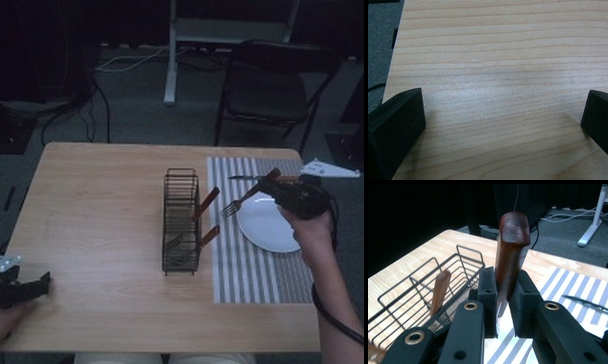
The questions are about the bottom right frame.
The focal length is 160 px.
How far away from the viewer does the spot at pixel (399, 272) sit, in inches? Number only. 21.5
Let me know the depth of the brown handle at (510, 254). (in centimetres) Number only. 6.9
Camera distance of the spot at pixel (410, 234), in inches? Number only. 37.6
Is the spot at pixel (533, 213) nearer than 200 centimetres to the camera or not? Yes.
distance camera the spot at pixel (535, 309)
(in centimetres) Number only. 7.8
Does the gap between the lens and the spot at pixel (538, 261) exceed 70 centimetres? No.
